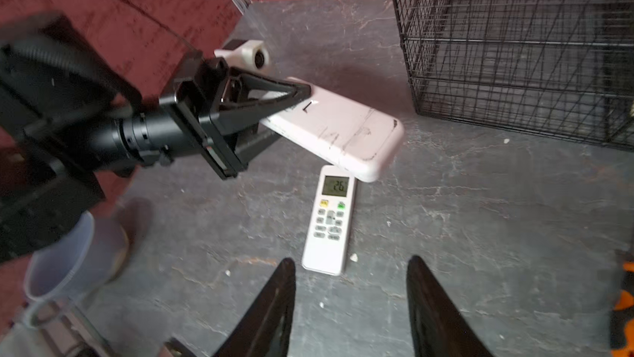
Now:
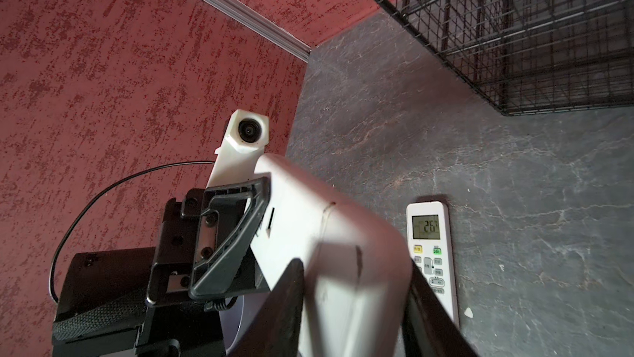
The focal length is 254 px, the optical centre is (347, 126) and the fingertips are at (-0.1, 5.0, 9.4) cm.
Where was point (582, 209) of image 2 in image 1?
[451, 188]
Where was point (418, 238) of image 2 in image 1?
[326, 194]
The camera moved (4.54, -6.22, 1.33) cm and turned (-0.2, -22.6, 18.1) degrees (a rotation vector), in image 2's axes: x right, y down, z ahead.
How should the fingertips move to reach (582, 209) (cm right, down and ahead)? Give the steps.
Match in image 1: (451, 188)
Lens distortion: small
Without the rotation = (451, 188) rotated by (0.2, 22.6, -18.1) degrees = (619, 141)
Parallax in y = 141 − 209 = -68 px
Pixels from centre = 141 − 126 = 15 px
Depth = (focal length × move down − pixels from centre × move ahead) ÷ parallax = (254 × (-6.22) − 15 × 1.33) ÷ (-68) = (-1579.88 − 19.95) ÷ (-68) = -1599.83 ÷ (-68) = 23.5 cm
Right of the camera ≈ 21.8 cm
Down from the camera ≈ 7.2 cm
From the fingertips = (right, down, depth) − fingertips = (21.8, 7.2, 23.5) − (-0.1, 5.0, 9.4) = (21.9, 2.2, 14.1) cm
If I closed now, would that point be between the fingertips? no
